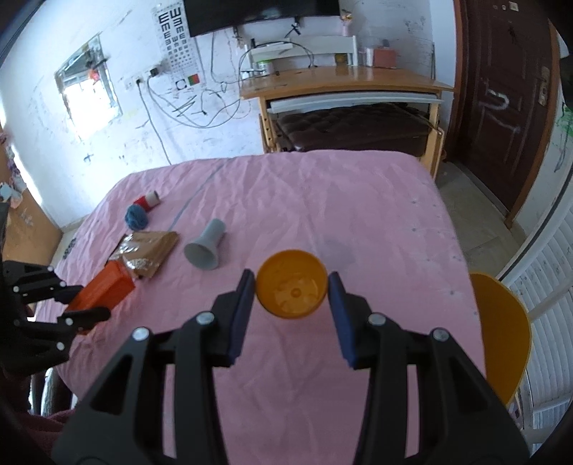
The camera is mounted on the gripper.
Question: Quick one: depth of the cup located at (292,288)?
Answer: 12.6 centimeters

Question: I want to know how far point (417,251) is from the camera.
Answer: 17.2 centimeters

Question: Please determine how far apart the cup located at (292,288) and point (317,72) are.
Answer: 130.5 centimeters

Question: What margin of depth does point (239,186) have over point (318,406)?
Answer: 17.4 centimeters

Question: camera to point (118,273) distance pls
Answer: 15.3 centimeters

